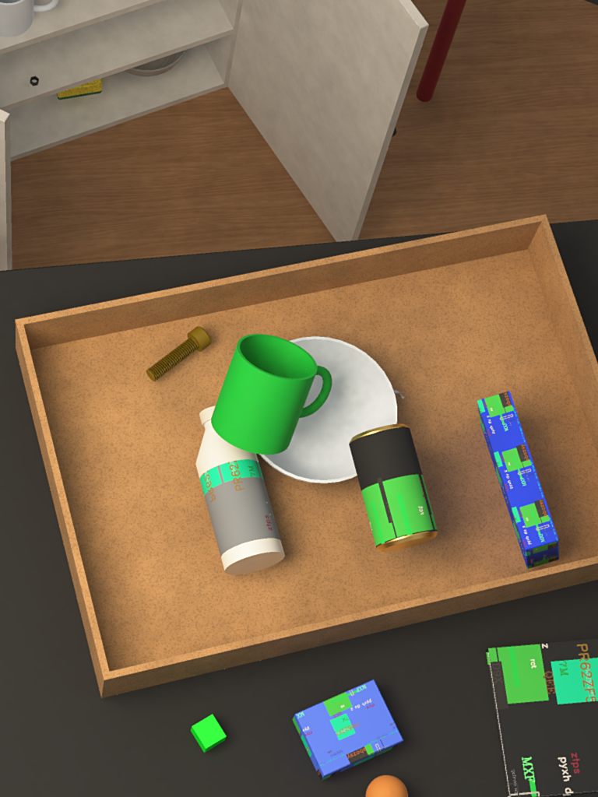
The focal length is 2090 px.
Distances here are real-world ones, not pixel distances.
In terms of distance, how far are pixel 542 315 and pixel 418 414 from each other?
0.192 m

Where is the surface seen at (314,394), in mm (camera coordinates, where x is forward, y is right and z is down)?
(2280, 17, -5)

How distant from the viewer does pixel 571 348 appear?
7.578ft

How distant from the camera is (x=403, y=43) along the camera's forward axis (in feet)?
9.229

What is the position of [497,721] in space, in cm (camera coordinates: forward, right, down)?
(217.6, 20.8, 33.8)

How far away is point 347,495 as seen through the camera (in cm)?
224.7

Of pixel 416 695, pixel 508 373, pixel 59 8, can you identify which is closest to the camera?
pixel 416 695

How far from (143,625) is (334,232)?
1330 mm

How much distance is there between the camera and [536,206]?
346.2 centimetres

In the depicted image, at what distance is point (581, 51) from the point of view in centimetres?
358.6

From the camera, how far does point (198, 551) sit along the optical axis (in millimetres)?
2204

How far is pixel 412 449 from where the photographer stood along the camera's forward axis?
2.163m

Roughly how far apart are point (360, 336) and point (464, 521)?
0.786 ft

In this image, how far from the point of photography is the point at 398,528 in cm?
213.2

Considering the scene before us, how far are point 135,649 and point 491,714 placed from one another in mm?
377

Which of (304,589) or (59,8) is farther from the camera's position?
(59,8)
